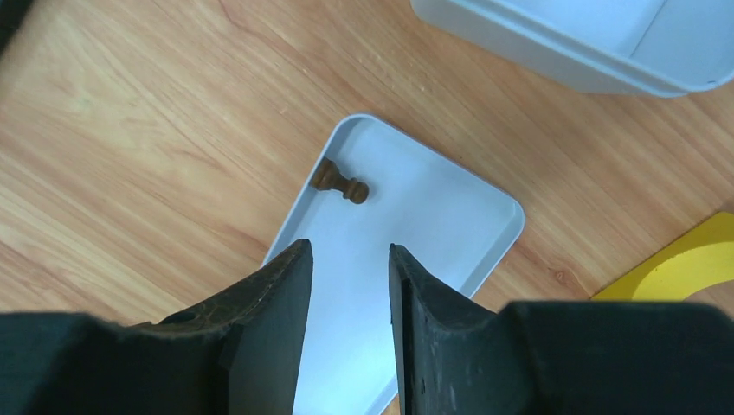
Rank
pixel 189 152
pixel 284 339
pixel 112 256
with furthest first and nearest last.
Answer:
pixel 112 256 > pixel 189 152 > pixel 284 339

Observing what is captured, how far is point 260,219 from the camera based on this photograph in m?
0.194

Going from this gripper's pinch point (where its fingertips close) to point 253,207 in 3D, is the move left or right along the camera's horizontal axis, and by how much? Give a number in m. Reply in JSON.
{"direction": "left", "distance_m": 0.051}

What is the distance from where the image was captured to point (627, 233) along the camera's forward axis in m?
0.185

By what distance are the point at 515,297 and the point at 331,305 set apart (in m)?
0.100

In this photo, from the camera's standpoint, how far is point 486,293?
20.0 cm

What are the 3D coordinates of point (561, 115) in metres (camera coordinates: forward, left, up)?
(0.169, -0.091, 0.041)

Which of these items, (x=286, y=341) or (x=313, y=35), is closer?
(x=286, y=341)

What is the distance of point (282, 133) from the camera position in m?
0.179

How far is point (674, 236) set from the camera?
0.184 meters

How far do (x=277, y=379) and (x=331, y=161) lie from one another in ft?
0.362

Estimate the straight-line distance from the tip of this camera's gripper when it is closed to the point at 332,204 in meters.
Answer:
0.044

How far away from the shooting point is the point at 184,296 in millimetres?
211

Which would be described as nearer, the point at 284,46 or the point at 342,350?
the point at 284,46

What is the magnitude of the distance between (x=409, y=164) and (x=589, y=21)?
96 millimetres

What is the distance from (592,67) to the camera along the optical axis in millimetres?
117

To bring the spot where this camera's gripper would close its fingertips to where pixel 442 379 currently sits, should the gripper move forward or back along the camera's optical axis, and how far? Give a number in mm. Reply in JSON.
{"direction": "back", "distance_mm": 94}

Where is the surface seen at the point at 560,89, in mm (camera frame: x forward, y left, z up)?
(166, -89, 52)

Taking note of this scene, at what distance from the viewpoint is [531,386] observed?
31mm

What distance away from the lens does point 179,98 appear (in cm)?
17.6

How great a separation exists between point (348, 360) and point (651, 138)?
193mm

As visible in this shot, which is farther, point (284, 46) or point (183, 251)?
point (183, 251)

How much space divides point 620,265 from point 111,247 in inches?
10.74

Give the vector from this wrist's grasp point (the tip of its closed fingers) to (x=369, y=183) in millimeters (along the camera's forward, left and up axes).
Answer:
(34, -9, 29)

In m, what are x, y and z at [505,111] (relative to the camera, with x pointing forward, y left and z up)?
(0.170, -0.065, 0.043)

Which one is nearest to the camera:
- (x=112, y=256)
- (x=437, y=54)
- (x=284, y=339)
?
(x=284, y=339)

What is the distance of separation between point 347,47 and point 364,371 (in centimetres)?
17.8
